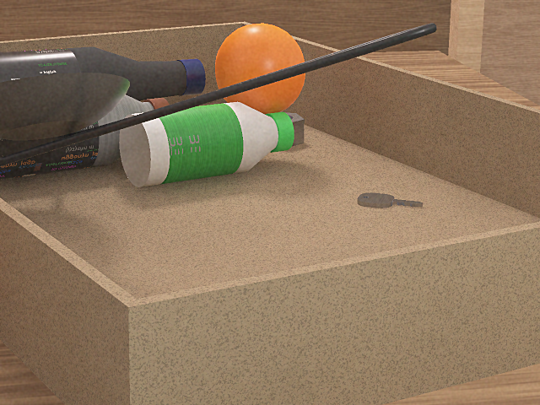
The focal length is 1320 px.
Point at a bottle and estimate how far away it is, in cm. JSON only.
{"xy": [202, 143], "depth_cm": 95.4}
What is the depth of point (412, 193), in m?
0.958
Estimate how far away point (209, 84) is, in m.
1.223
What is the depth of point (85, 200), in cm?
92.9
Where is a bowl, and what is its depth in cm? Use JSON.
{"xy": [56, 104], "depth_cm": 83.8}
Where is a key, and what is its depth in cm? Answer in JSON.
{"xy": [383, 201], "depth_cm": 92.8}
